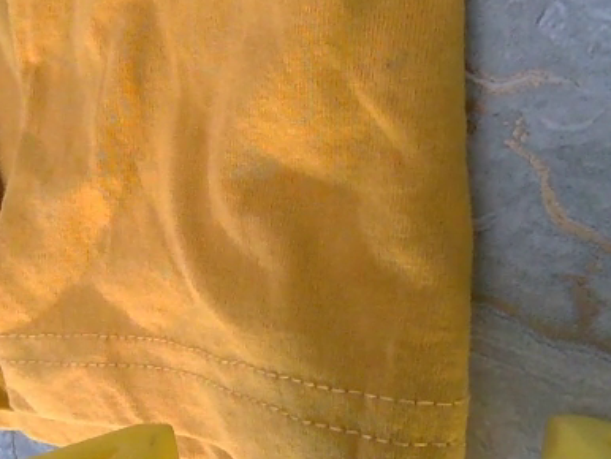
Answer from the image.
How far is the spot at pixel (x=364, y=258) to the spot at pixel (x=469, y=320), in cm?

approximately 1.8 cm

between the spot at pixel (x=26, y=171) and the spot at pixel (x=178, y=19) which is further from camera

the spot at pixel (x=26, y=171)

Is it the spot at pixel (x=103, y=398) or the spot at pixel (x=469, y=320) that's farther from the camera?

the spot at pixel (x=103, y=398)

Has the spot at pixel (x=337, y=79) got more than 5.1 cm of space between it and the camera?

yep

Distance from the spot at pixel (x=178, y=19) to the spot at pixel (x=26, y=171), in cm?

approximately 5.7 cm

How much distance separates the camera from the spot at pixel (x=469, y=204), in cm?

approximately 9.1 cm

How far away from the viewer does the spot at pixel (x=364, y=258) sit, in cm?

approximately 9.5 cm

